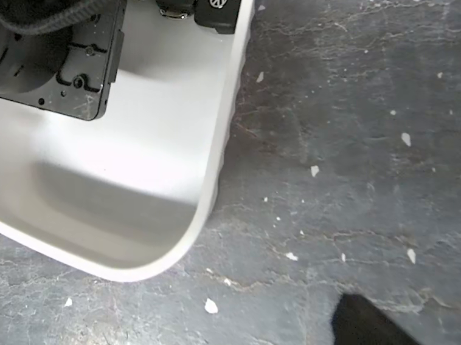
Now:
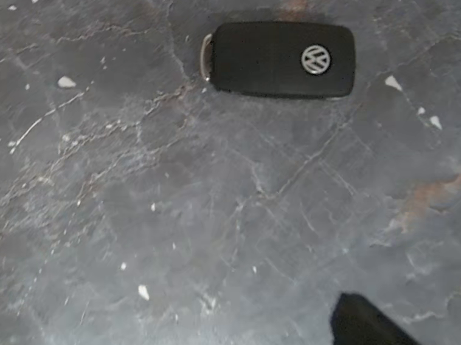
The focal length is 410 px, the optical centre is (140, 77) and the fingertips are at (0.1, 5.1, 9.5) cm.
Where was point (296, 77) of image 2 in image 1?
out of view
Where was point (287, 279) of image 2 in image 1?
out of view
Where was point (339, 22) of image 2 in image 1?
out of view
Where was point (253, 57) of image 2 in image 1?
out of view
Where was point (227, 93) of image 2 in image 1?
out of view
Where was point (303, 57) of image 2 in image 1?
out of view
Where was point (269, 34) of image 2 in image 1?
out of view
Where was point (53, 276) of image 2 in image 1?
[323, 99]
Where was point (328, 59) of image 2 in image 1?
out of view
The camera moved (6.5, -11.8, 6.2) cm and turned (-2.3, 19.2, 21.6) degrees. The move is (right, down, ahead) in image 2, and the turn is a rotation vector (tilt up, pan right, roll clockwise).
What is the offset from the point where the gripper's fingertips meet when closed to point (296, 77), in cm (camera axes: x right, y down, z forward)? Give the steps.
In image 1: out of view, so can't triangulate
Depth by eye ≈ 18.8 cm
Right of the camera = (x - centre x) · depth / focal length = (296 - 140) · 18.8 / 410 = 7.2 cm
Down from the camera = (y - centre y) · depth / focal length = (77 - 77) · 18.8 / 410 = 0.0 cm
Offset = (right, down, depth) - fingertips = (7.2, 0.0, 18.8) - (0.1, 5.1, 9.5) = (7.1, -5.1, 9.3) cm
Between the fingers? no
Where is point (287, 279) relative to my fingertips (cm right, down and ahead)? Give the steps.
In image 1: out of view, so can't triangulate
Depth by eye ≈ 19.3 cm
Right of the camera ≈ 6.9 cm
Down from the camera ≈ 8.9 cm
Offset = (right, down, depth) - fingertips = (6.9, 8.9, 19.3) - (0.1, 5.1, 9.5) = (6.8, 3.8, 9.8) cm
Between the fingers? no
